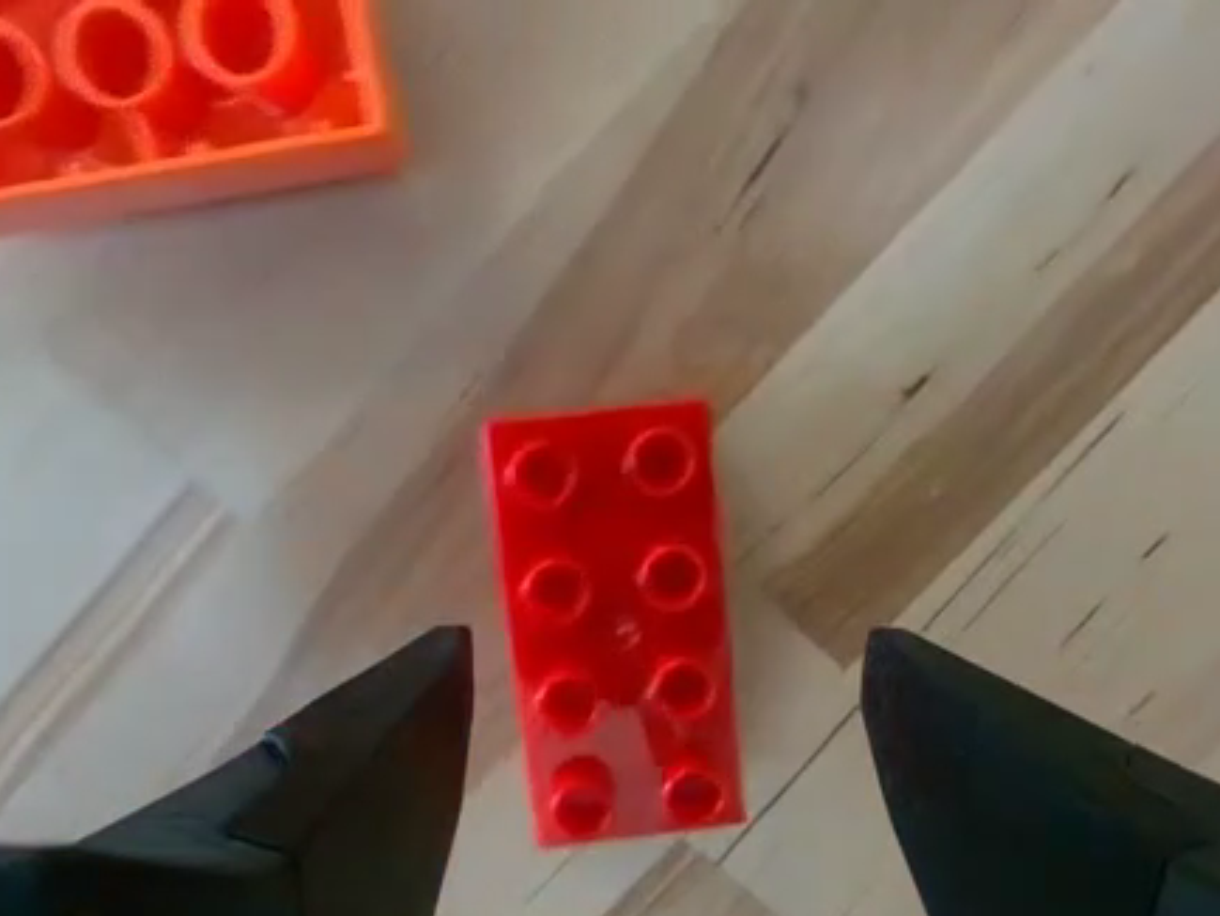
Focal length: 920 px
Interpolating halfway from the red two-by-four studded block at <604, 497> toward the orange block at <60, 111>, is the new point to the right or left of where you started?
Left
If we keep only the pixel columns to the right of the orange block at <60, 111>'s center, is the red two-by-four studded block at <604, 497>'s center kept?
Yes
Trimming the image from the top edge downward, which of the red two-by-four studded block at <604, 497> or the orange block at <60, 111> stays visible longer?
The red two-by-four studded block
If pixels are streamed from the bottom row upward, does the red two-by-four studded block at <604, 497> arrive before the orange block at <60, 111>?
Yes
